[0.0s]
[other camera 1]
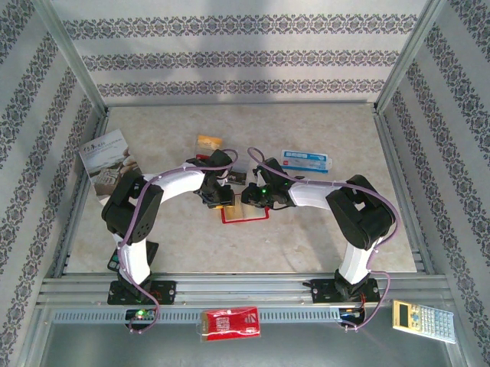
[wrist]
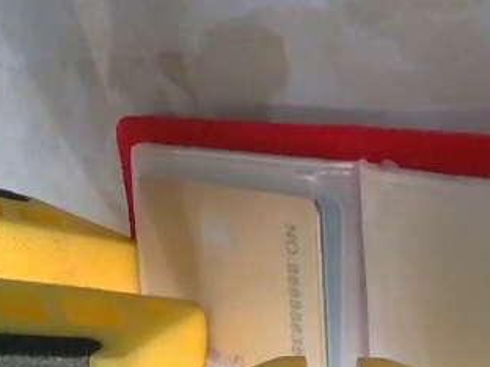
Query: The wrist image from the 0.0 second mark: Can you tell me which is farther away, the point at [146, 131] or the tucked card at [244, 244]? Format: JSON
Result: {"answer": "point at [146, 131]"}
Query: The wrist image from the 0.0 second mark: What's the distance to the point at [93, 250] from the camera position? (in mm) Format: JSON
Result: {"answer_mm": 148}
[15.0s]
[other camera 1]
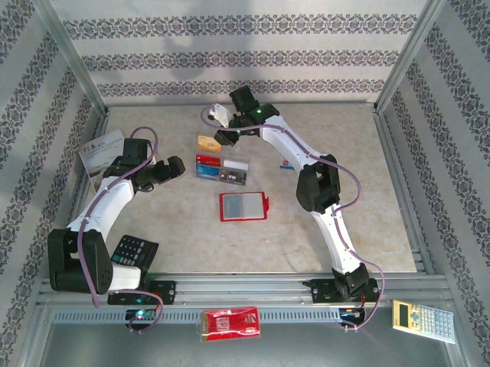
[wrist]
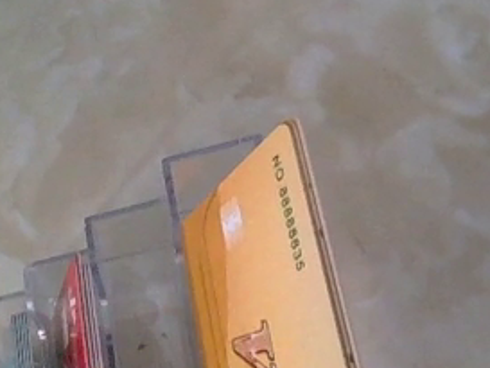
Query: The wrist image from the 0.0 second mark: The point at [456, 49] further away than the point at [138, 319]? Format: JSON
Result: {"answer": false}
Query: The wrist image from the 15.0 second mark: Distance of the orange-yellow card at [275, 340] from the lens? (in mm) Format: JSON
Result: {"answer_mm": 140}
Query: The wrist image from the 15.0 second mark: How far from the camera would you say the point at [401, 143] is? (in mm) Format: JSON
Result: {"answer_mm": 261}
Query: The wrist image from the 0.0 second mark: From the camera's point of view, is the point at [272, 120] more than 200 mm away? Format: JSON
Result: {"answer": false}
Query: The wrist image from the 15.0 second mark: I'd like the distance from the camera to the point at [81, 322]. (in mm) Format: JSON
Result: {"answer_mm": 169}
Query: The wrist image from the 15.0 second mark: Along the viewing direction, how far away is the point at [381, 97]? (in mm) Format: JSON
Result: {"answer_mm": 269}
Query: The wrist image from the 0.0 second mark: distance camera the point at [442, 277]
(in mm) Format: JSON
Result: {"answer_mm": 93}
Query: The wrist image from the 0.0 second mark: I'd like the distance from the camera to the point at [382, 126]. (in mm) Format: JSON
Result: {"answer_mm": 101}
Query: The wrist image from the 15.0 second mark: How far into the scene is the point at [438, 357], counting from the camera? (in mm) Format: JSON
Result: {"answer_mm": 228}
